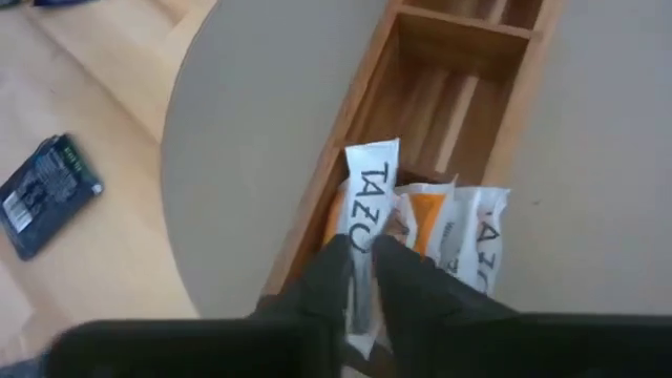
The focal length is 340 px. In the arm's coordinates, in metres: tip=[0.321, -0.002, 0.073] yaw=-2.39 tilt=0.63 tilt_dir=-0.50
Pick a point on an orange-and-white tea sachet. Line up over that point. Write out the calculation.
Orange-and-white tea sachet: at (425, 217)
Spot straight below the gripper: (386, 259)
Error right in the image: about 0.020 m
Error up in the image: about 0.011 m
Image right, in the arm's axes = (cos(yaw), sin(yaw)) = (cos(-2.39), sin(-2.39)) = (-0.731, -0.683)
Image up, in the arm's axes = (-sin(yaw), cos(yaw)) = (0.683, -0.731)
Move = error right * image right + error up * image up = 0.020 * (-0.731, -0.683) + 0.011 * (0.683, -0.731) = (-0.007, -0.022) m
Goal = tip + move = (0.321, -0.002) + (-0.007, -0.022) = (0.314, -0.024) m
Distance to move = sqrt((-0.007)^2 + (-0.022)^2) = 0.023 m
Lined up already (within 0.02 m)? 0.023 >= 0.02, so no
